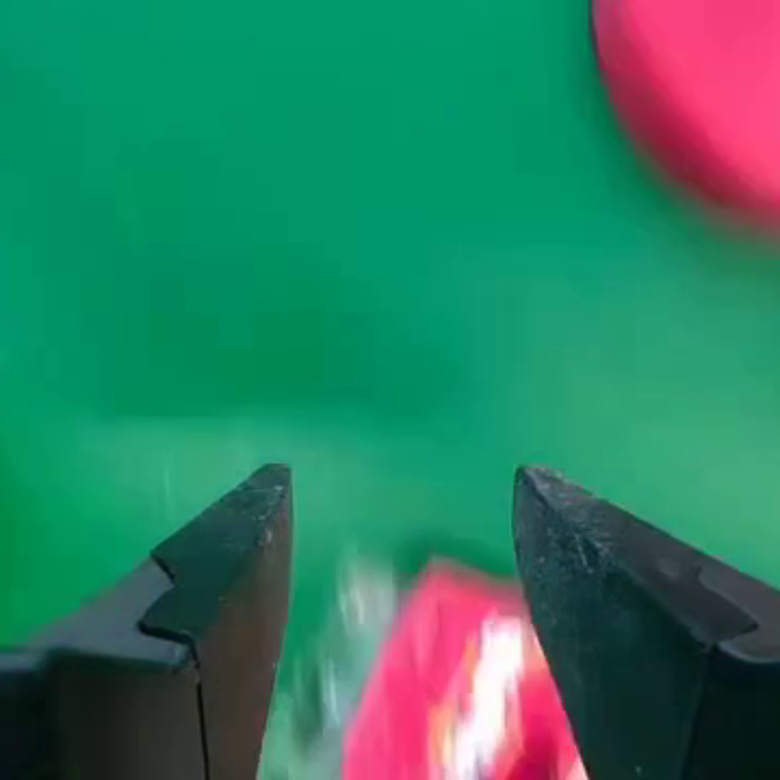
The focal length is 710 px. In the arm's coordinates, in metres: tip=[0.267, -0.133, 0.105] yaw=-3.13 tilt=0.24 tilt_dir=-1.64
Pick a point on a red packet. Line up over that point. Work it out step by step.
Red packet: pixel (460, 713)
Where the gripper would land: (380, 403)
Error right in the picture ~ 0.025 m
Error up in the picture ~ -0.096 m
Picture right, in the arm's axes = (cos(yaw), sin(yaw)) = (cos(-3.13), sin(-3.13)) = (-1.000, -0.012)
Picture up, in the arm's axes = (-sin(yaw), cos(yaw)) = (0.012, -1.000)
Move = error right * picture right + error up * picture up = 0.025 * (-1.000, -0.012) + (-0.096) * (0.012, -1.000) = (-0.026, 0.096) m
Goal = tip + move = (0.267, -0.133) + (-0.026, 0.096) = (0.241, -0.037) m
Distance to move = sqrt((-0.026)**2 + 0.096**2) = 0.099 m
Already lined up (within 0.02 m)? 0.099 >= 0.02, so no
